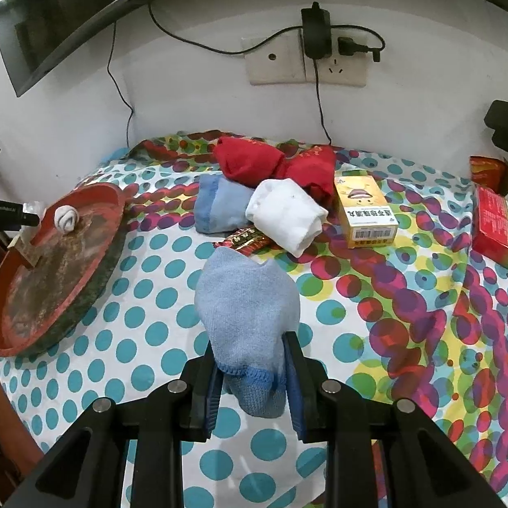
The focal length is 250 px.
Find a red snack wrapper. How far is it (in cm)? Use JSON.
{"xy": [245, 241], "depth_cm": 23.9}
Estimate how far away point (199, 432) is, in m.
0.063
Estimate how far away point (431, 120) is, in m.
0.244
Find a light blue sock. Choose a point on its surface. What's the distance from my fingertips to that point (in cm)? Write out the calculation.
Where the fingertips would meet: at (255, 343), depth ~ 12.9 cm
Light blue sock: at (245, 302), depth ~ 10.4 cm
Ahead = object depth - fingertip depth = 10.4 - 12.9 = -2.5 cm
Right of the fingertips ~ -0.4 cm
Down from the fingertips ~ -2.5 cm
Distance = sqrt(ahead**2 + right**2 + down**2) = sqrt((-2.5)**2 + (-0.4)**2 + (-2.5)**2) = 3.6 cm
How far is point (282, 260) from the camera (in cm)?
24.0
